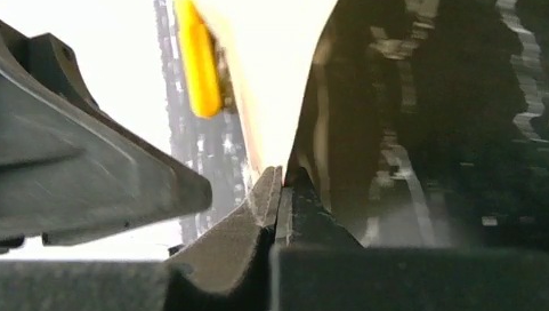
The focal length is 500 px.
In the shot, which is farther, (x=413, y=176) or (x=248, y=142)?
(x=248, y=142)

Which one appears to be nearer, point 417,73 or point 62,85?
point 417,73

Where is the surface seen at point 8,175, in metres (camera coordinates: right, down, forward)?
(-0.093, 0.007, 0.181)

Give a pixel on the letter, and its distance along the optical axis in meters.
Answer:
(264, 13), 0.203 meters

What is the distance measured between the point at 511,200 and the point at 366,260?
0.077 m

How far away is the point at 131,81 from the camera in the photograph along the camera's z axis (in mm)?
563

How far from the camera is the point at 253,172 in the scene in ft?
0.832

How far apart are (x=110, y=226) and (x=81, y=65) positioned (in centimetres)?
39.7

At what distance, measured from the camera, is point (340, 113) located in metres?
0.160

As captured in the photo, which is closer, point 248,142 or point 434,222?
point 434,222

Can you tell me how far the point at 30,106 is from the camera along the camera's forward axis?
18.4 centimetres

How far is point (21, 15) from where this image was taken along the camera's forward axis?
1.693ft

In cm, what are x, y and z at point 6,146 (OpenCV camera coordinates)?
(-9.5, -0.3, 18.3)

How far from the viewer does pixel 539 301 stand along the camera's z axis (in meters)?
0.031

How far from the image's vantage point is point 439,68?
112mm

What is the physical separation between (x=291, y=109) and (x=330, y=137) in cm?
2.7

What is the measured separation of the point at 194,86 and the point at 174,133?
0.210m

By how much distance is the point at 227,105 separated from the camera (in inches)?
11.60
